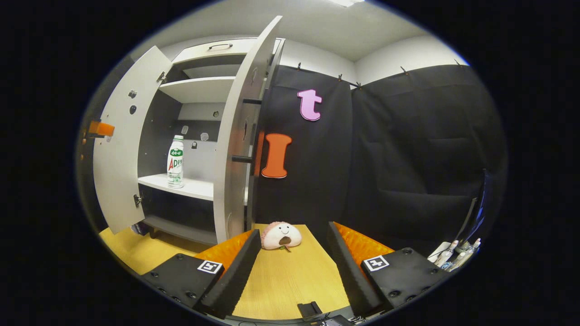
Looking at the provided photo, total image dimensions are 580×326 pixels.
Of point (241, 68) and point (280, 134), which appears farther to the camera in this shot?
point (280, 134)

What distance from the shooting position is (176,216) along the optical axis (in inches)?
20.16

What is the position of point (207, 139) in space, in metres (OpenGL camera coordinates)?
(-0.437, 0.163, -0.661)

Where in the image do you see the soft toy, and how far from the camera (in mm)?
(282,235), 630 mm

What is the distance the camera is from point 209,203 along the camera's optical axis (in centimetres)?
71.2

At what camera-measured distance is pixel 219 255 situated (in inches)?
3.24

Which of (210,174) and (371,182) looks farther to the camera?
(371,182)

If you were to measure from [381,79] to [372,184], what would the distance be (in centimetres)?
96.5

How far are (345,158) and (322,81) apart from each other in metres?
0.755

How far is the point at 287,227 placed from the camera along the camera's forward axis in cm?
66.0

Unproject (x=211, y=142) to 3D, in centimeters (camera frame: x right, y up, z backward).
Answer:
(-41.5, 14.3, -66.7)

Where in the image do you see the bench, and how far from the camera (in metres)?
(290, 276), 0.436 metres

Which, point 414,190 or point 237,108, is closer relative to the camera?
point 237,108

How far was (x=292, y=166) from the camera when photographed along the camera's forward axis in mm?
940

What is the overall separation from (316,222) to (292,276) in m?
0.598

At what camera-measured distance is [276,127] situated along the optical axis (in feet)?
2.979

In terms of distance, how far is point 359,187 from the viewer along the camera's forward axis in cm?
96.7

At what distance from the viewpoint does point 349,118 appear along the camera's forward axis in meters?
1.023

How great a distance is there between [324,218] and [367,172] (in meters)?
0.504
